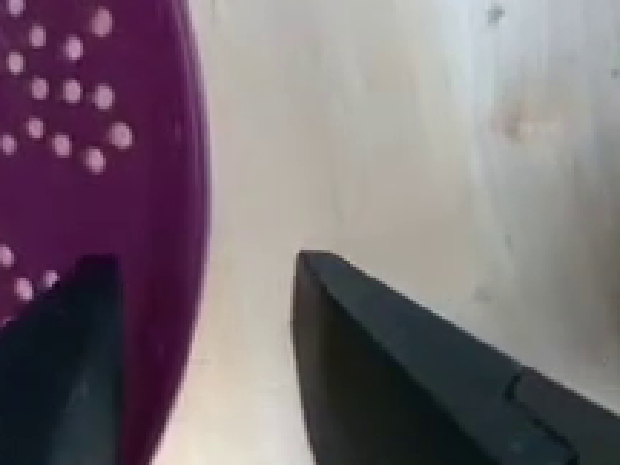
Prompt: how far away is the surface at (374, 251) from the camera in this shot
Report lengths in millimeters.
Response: Close to 170 millimeters.

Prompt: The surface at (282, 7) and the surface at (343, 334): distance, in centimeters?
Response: 8.8 centimeters or so.

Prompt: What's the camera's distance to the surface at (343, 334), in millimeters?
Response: That's 90 millimeters.

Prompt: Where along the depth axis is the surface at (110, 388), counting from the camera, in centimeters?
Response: Roughly 8.6 centimeters from the viewpoint.

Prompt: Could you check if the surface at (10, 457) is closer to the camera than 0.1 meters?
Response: yes

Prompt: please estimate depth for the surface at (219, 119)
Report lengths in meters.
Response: The camera is 0.164 meters from the surface at (219, 119).

